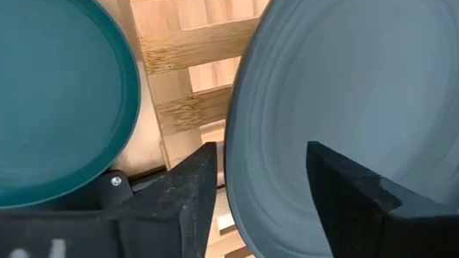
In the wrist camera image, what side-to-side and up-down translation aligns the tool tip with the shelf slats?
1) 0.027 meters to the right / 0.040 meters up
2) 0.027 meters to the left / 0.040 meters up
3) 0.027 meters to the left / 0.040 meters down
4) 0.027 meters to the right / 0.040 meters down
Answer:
2
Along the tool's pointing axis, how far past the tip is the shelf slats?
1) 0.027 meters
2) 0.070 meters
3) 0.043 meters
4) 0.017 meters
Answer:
4
